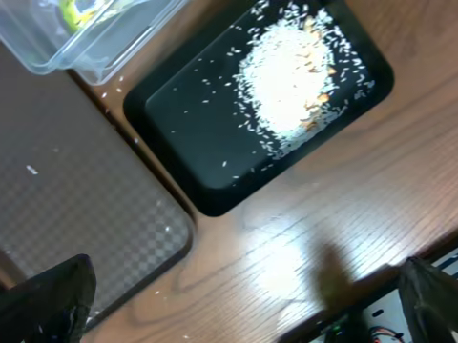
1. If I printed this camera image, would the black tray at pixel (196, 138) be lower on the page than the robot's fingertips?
no
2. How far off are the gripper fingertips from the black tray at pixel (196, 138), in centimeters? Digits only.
32.4
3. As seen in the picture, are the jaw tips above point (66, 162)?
no
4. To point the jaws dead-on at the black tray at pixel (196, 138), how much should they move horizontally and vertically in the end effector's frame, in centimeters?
6.4 to the left, 5.9 down
